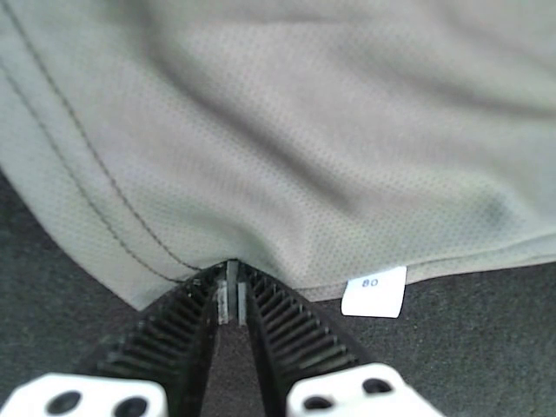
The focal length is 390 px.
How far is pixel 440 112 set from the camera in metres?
0.156

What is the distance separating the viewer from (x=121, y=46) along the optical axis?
13.3 cm

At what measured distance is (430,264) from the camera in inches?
6.75

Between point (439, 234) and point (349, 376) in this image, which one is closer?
point (349, 376)

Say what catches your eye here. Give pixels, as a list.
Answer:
- small white tag (373,294)

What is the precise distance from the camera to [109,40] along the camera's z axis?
0.436ft

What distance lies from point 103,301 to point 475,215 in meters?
0.158

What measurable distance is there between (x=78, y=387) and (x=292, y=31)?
4.81 inches

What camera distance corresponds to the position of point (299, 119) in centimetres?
14.2

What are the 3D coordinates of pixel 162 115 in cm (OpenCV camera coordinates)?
(-4.0, -3.2, 13.8)

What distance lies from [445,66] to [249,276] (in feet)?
0.348

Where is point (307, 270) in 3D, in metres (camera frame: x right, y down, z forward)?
(0.012, 0.026, 0.157)

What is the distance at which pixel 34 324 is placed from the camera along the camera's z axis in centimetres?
14.4

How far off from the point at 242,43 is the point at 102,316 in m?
0.121

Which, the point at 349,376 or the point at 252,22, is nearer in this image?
the point at 349,376

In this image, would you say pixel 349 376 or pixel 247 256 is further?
pixel 247 256

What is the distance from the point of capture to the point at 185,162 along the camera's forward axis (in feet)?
0.466

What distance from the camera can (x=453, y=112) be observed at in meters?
0.157
